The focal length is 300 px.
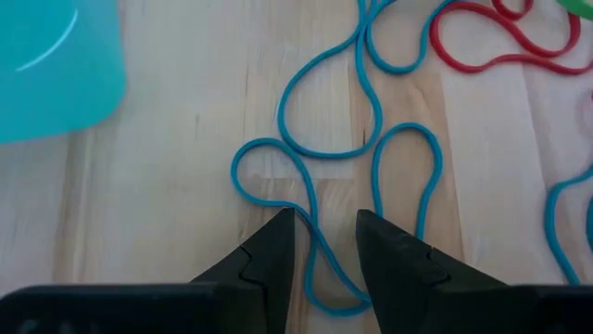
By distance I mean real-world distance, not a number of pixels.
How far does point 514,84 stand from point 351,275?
0.352ft

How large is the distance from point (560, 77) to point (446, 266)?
0.124 meters

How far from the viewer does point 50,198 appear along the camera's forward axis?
0.092m

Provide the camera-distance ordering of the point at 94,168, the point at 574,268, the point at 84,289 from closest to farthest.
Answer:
1. the point at 84,289
2. the point at 94,168
3. the point at 574,268

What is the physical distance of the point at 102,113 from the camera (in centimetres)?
9.8

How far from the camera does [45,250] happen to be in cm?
8.9

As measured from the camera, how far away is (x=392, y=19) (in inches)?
4.92

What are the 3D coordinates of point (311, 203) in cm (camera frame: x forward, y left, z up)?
(10.4, -0.4, -1.2)

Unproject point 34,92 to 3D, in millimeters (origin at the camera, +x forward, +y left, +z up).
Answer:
(77, 69, 20)

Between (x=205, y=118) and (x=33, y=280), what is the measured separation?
0.229 ft

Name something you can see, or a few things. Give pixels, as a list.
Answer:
- blue rubber band [311, 193]

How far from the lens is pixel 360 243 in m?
0.099

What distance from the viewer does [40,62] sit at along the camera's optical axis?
0.233 ft

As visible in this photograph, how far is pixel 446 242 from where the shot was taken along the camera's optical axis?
0.111 m

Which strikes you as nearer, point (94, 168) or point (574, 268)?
point (94, 168)

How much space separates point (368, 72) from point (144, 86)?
3.25 inches

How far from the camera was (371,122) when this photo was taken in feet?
0.372

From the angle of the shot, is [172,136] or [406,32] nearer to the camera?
[172,136]
